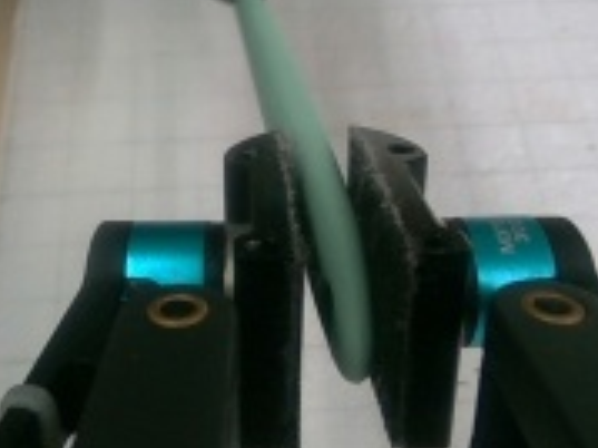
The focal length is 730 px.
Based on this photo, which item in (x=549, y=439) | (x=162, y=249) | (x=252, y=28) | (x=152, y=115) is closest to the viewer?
(x=549, y=439)

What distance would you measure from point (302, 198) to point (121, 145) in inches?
6.78

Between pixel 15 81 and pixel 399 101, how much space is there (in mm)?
148

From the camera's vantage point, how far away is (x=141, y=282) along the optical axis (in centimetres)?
8.1

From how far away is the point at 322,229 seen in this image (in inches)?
3.85

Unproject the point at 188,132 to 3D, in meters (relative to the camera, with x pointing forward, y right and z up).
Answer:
(0.264, -0.041, 0.034)

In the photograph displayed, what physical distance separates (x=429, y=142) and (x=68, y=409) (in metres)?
0.214

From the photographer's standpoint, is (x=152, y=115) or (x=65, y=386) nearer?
(x=65, y=386)

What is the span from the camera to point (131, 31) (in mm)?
284

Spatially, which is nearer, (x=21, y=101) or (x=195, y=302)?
(x=195, y=302)

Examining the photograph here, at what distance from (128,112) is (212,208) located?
0.052 meters

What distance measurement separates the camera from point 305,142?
0.111 m

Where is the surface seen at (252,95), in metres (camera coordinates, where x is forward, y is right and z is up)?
(0.273, -0.018, 0.049)

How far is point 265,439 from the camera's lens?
8.5 cm

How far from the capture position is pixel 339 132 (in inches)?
10.52

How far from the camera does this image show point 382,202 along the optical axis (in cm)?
9.0

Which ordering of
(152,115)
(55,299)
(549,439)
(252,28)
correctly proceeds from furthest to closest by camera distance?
(152,115) → (55,299) → (252,28) → (549,439)

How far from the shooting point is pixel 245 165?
0.096 meters

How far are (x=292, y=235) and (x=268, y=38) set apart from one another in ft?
0.220

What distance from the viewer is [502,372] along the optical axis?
0.071m

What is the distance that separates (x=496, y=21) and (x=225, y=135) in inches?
4.76

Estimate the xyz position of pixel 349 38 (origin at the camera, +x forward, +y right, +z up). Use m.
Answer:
(0.287, 0.020, 0.074)

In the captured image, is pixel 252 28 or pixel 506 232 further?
pixel 252 28
